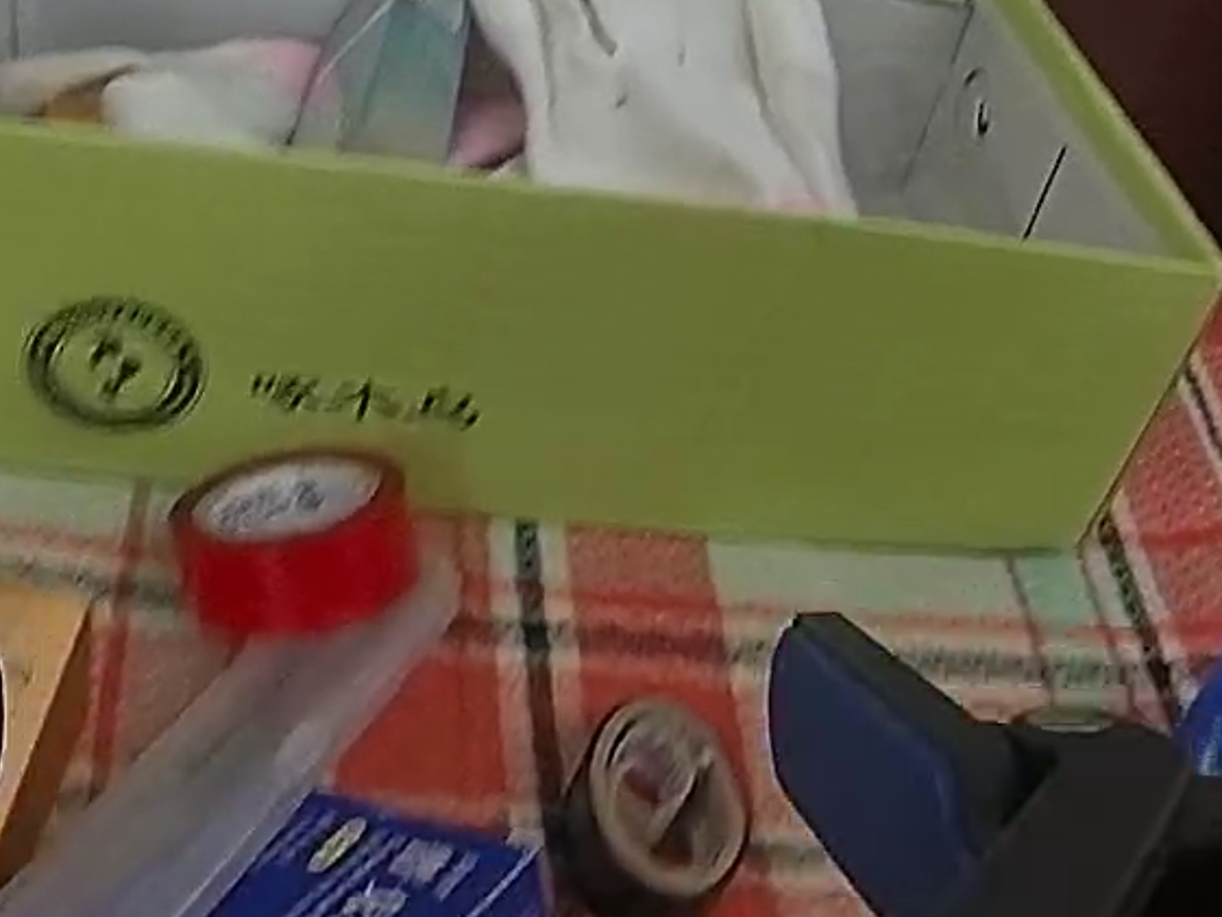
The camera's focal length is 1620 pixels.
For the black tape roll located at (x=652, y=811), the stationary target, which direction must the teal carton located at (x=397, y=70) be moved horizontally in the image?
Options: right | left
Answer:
right
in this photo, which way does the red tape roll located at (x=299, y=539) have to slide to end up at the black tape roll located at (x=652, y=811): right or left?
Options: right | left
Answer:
right
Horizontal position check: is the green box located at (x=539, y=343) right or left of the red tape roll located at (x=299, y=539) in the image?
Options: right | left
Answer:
right
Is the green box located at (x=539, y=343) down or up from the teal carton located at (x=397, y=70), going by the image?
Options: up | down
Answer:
down
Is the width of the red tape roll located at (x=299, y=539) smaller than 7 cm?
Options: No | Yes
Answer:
Yes
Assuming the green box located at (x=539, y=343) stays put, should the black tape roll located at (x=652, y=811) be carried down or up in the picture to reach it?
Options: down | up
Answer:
up
